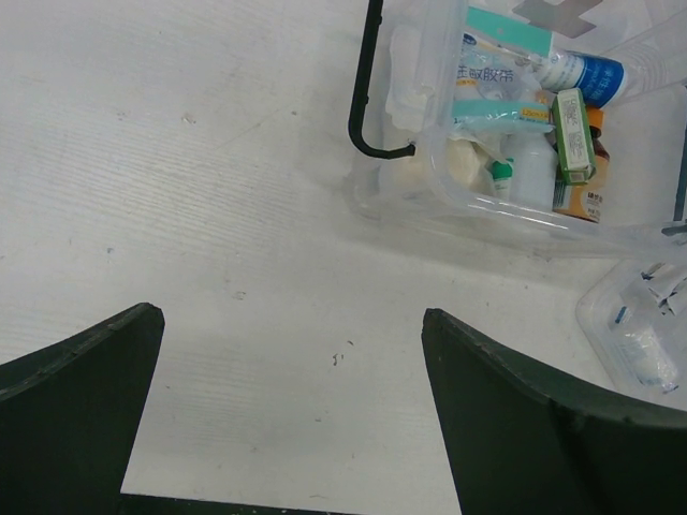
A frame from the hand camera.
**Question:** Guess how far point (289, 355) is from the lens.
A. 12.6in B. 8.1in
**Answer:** A

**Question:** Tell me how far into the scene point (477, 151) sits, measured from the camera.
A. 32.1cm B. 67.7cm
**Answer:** A

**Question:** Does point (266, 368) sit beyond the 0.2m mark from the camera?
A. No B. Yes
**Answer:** B

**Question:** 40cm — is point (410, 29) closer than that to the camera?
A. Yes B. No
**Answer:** A

